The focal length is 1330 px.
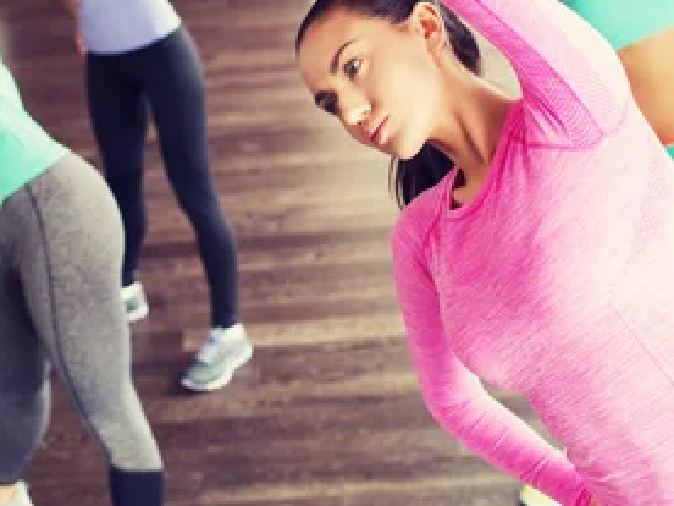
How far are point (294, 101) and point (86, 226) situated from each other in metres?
2.99

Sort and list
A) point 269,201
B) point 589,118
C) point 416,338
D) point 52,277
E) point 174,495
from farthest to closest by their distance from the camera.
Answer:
point 269,201, point 174,495, point 52,277, point 416,338, point 589,118

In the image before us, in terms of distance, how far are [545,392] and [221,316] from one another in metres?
2.03

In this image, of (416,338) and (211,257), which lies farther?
(211,257)

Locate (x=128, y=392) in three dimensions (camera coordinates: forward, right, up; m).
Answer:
(2.24, -0.35, -0.23)

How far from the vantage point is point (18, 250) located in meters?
2.16

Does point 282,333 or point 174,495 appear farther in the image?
point 282,333

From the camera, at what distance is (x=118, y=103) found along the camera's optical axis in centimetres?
311

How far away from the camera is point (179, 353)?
11.1 ft

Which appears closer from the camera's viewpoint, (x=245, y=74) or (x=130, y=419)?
(x=130, y=419)

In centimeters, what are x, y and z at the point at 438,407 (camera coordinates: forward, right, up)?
(151, 11, -17)

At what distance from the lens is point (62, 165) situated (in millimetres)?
2179

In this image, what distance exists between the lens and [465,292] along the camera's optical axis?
1.28 meters

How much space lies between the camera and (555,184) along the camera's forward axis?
1.19 m

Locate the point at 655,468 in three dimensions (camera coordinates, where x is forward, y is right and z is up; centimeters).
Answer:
(129, 30, -20)

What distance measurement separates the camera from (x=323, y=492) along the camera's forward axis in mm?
2767

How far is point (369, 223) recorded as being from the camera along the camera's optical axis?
4.00 m

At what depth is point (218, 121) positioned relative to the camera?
4.93 meters

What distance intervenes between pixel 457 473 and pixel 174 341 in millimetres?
959

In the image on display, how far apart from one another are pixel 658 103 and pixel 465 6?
3.49 ft

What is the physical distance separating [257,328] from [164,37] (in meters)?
0.84

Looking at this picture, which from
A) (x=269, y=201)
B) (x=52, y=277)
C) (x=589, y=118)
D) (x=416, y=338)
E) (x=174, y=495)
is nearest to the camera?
(x=589, y=118)

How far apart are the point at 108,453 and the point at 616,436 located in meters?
1.18
